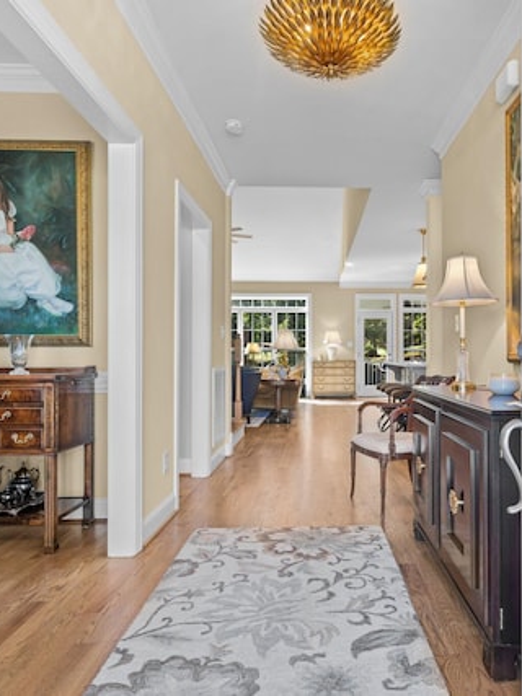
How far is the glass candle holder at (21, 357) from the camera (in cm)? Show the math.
Edge pixels: (19, 334), (19, 374)
Physical span ≈ 20.8 cm
Span in pixels = 374 − 334 = 40 px
Focal length ≈ 590 px
Depth = focal length × physical span ÷ span in pixels = 590 × 20.8 ÷ 40 = 306.8 cm
